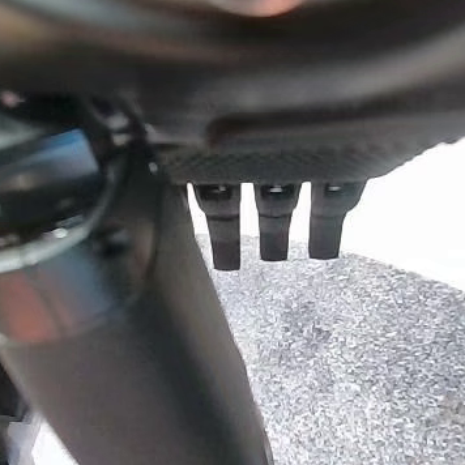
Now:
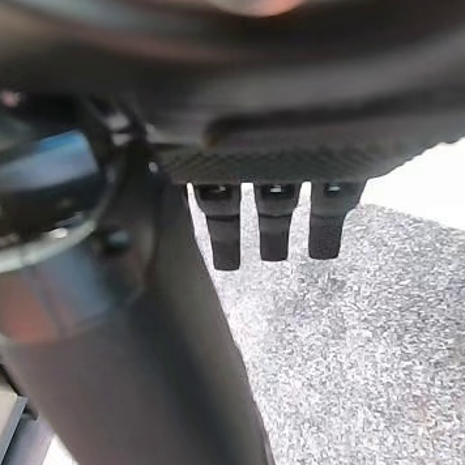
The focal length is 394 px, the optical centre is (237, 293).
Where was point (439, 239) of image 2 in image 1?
[422, 292]
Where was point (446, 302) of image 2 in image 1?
[433, 356]
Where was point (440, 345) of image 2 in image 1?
[430, 402]
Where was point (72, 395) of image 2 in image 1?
on the gripper
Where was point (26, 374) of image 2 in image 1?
on the gripper
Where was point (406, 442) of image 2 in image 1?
out of view
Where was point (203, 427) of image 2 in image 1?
on the gripper
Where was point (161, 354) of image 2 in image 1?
on the gripper
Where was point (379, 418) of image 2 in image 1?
out of view
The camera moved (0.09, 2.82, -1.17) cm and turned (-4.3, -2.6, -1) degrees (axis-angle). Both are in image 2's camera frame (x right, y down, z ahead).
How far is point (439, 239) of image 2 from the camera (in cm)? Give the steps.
Same point in image 1: (422, 292)
Lens distortion: small
With the camera's turn undone = (422, 292) rotated by (4.3, 2.6, 1) degrees = (445, 265)
Parallax in y = 265 - 239 = 26 px
Pixels from centre = 265 - 293 = -28 px
Depth = (focal length * move down - pixels from centre * move ahead) / parallax = (394 * 2.82 - (-28) * (-1.17)) / 26 = (1111.08 - 32.76) / 26 = 1078.32 / 26 = 41.5 cm
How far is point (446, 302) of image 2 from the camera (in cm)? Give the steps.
Same point in image 1: (433, 356)
Lens distortion: small
With the camera's turn undone = (433, 356) rotated by (4.3, 2.6, 1) degrees = (453, 331)
Parallax in y = 331 - 302 = 29 px
Pixels from centre = 331 - 293 = 38 px
Depth = (focal length * move down - pixels from centre * move ahead) / parallax = (394 * 2.82 - 38 * (-1.17)) / 29 = (1111.08 - (-44.46)) / 29 = 1155.54 / 29 = 39.8 cm
